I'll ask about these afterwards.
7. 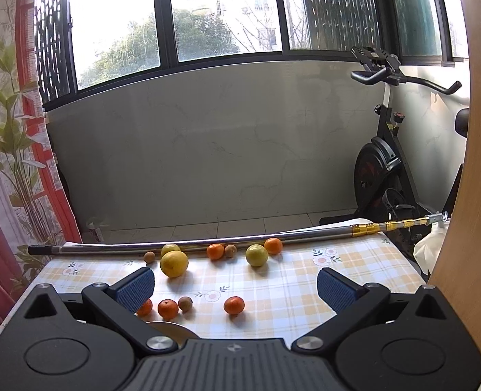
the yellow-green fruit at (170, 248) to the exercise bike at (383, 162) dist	104.9 cm
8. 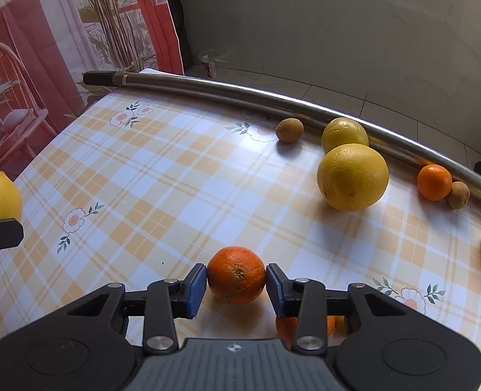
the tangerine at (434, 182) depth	19.1 cm
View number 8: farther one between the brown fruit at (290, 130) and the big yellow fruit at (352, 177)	the brown fruit
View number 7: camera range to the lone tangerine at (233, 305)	40.0 cm
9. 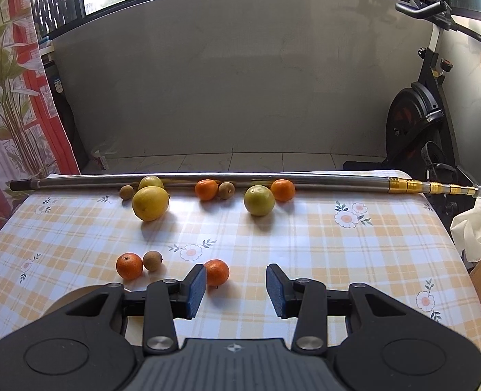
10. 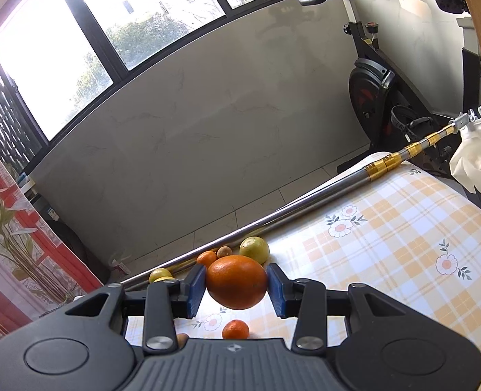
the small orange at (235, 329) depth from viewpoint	28.2 cm
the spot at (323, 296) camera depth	8.2 cm
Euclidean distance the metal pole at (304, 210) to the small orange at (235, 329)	24.0 cm
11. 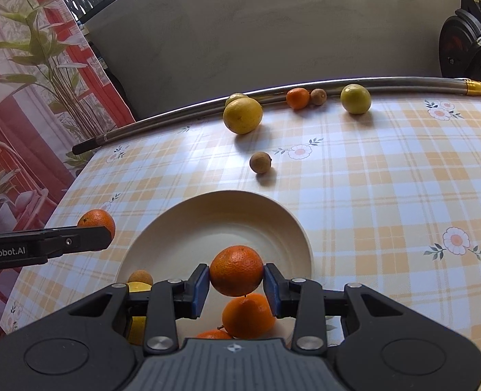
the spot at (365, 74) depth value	119.7 cm
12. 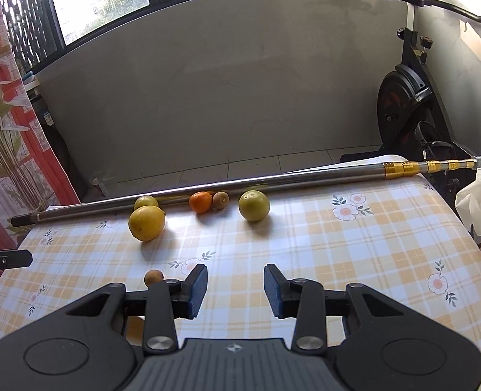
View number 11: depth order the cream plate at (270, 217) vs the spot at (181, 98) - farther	the spot at (181, 98)
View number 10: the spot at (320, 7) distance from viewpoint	106.7 cm
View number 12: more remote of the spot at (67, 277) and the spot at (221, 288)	the spot at (67, 277)
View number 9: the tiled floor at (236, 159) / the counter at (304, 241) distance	119.2 cm
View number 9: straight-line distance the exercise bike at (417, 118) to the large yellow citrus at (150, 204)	108.9 cm
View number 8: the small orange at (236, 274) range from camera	13.3 cm
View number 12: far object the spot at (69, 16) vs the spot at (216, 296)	the spot at (69, 16)
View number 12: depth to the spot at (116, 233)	43.4 cm
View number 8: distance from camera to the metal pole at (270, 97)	28.5 cm
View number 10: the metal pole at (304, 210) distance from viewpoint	43.9 cm
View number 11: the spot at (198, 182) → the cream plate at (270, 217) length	14.3 cm
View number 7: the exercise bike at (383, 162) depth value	109.4 cm
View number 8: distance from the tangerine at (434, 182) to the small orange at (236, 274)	20.3 cm
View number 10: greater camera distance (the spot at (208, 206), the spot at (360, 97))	the spot at (208, 206)
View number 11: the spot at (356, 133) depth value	31.6 cm
